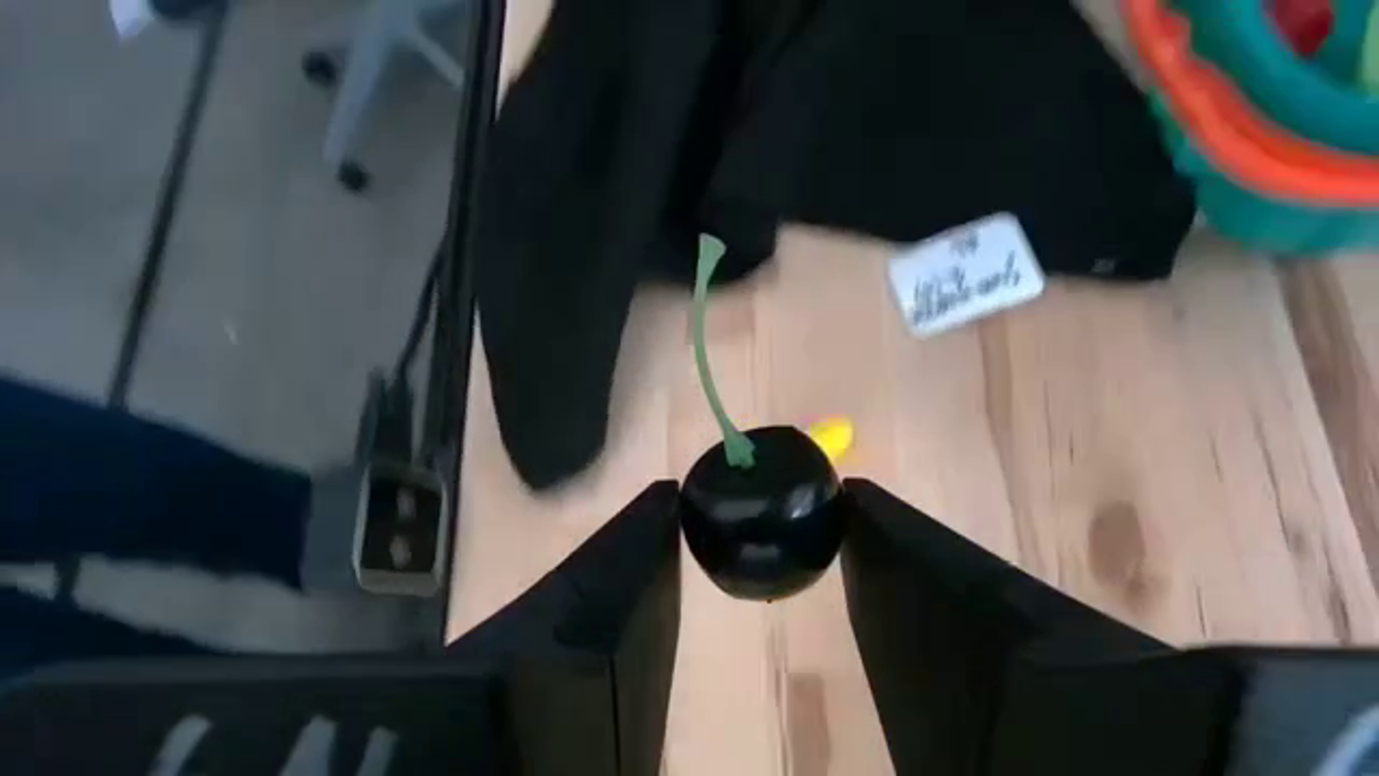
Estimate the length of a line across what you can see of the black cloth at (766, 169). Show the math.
Actual span ≈ 26.9 cm
Edge pixels: (479, 268), (1107, 54)
Span in the image = √((1107 − 479)² + (268 − 54)²) = 663 px
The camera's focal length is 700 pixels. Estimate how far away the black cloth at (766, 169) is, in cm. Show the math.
Depth = focal length × actual span ÷ span in the image = 700 × 26.9 ÷ 663 = 28.4 cm
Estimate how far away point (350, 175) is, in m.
1.58
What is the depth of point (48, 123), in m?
1.99
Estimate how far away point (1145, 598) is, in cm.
21.8
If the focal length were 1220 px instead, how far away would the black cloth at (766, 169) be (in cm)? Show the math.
Depth = focal length × actual span ÷ span in the image = 1220 × 26.9 ÷ 663 = 49.5 cm
